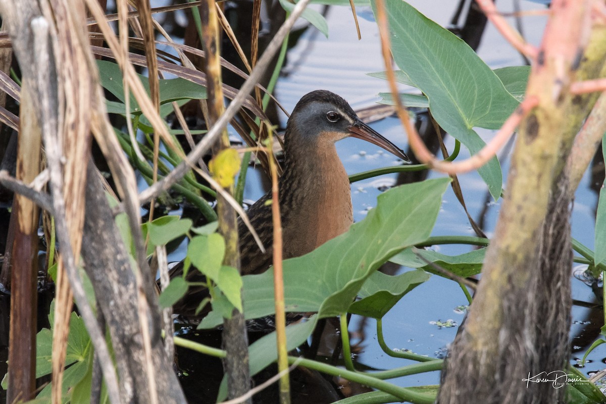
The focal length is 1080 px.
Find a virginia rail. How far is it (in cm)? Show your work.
Location: (304, 187)
Endpoints: (202, 313), (353, 112)
Size in the image = sqrt((353 - 202)**2 + (313 - 112)**2) = 251 px
Real size ~ 14.0 cm
Depth = focal length * real size / size in the image = 1080 * 14.0 / 251 = 60.2 cm
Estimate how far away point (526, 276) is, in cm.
35.0
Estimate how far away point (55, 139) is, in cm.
34.9
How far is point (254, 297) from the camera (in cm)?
41.4
